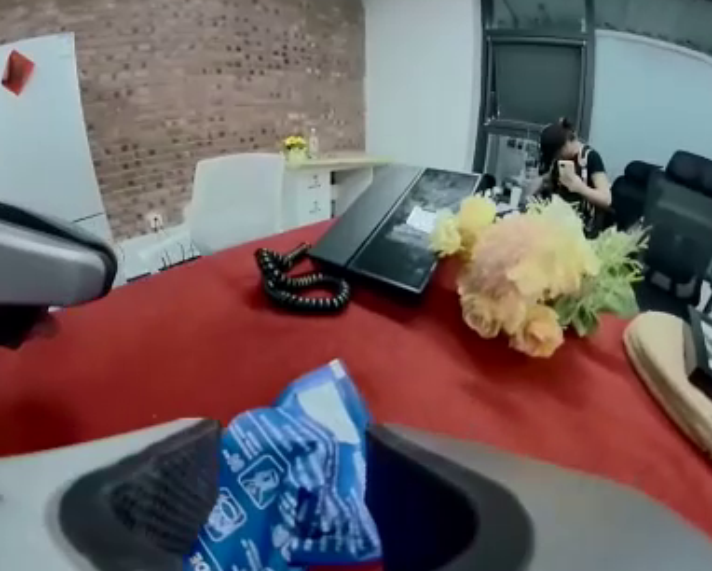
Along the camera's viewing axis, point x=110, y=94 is 43.7 in out.
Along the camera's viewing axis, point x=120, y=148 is 50.9 in out.
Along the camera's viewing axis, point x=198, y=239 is 45.3 in out.
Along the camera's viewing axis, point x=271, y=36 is 68.9 in out.
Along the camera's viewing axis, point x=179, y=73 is 54.6 in out.
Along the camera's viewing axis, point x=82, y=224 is 35.1 in out.
